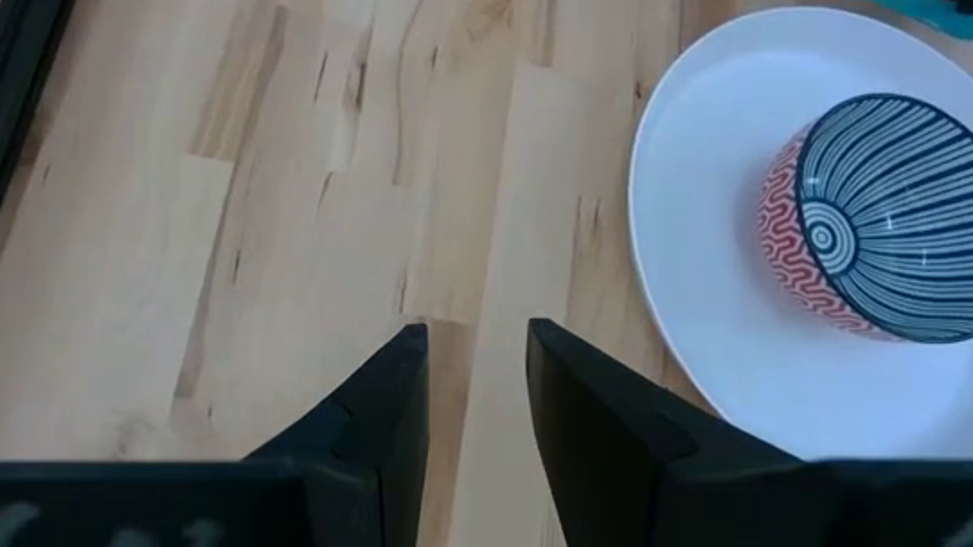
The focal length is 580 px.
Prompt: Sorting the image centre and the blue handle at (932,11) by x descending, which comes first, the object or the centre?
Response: the object

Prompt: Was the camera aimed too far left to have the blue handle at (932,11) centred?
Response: yes

